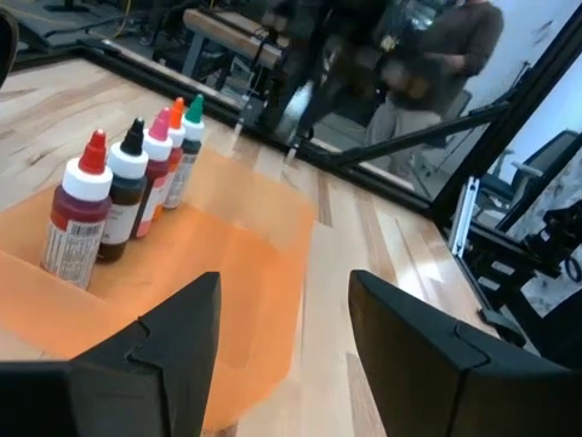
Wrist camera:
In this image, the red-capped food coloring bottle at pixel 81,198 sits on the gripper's left.
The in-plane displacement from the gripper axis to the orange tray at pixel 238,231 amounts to 27 mm to the left and 107 mm down.
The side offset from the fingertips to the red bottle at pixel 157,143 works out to 86 mm to the left.
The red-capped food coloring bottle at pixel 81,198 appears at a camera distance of 236 mm.
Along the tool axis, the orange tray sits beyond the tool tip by 320 mm.
